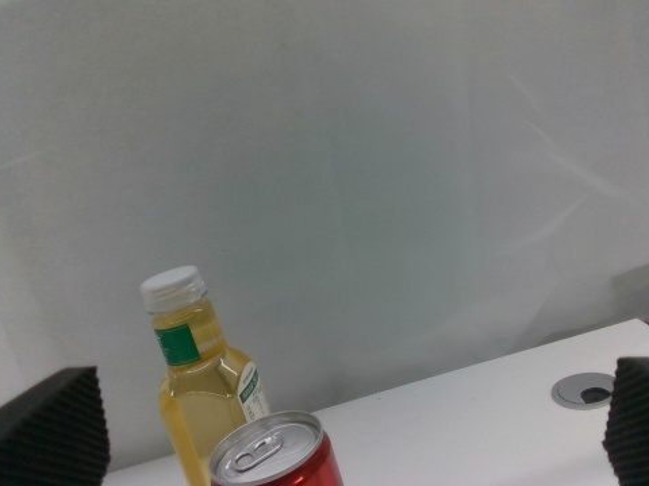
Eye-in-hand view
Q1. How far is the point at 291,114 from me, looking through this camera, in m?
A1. 0.574

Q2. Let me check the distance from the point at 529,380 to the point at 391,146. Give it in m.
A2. 0.256

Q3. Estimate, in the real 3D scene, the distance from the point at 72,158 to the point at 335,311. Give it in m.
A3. 0.289

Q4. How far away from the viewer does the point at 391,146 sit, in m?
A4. 0.593

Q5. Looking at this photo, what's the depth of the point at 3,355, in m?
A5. 0.587

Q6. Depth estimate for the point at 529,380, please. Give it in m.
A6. 0.568

